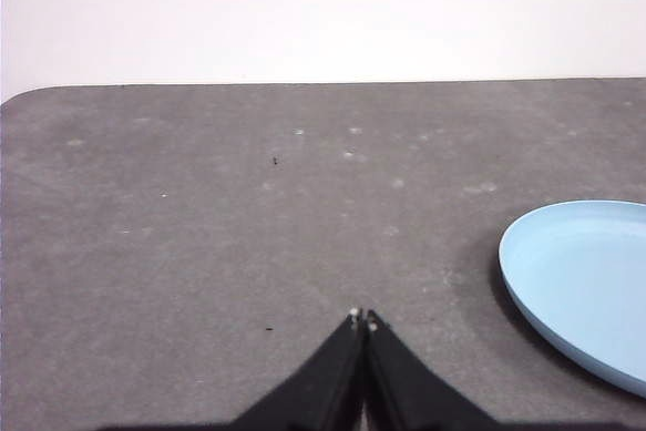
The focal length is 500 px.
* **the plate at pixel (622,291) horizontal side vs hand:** right
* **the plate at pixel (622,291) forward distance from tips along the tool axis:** 0.184 m
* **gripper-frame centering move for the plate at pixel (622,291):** 0.172 m right, 0.087 m down
